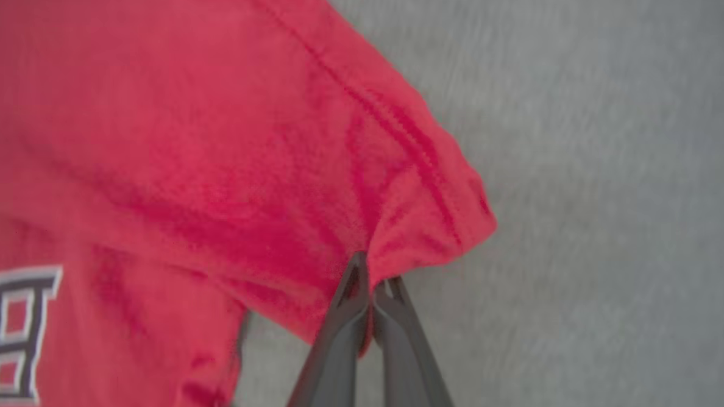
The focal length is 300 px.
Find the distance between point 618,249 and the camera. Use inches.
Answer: Looks like 5.8 inches.
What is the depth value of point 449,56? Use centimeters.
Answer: I'd say 13.8 centimeters.
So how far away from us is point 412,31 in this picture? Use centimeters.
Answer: I'd estimate 13.7 centimeters.
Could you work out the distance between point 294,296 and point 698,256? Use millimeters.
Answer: I get 217 millimeters.
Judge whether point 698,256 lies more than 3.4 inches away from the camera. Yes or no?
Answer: yes
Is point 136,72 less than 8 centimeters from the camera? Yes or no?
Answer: no
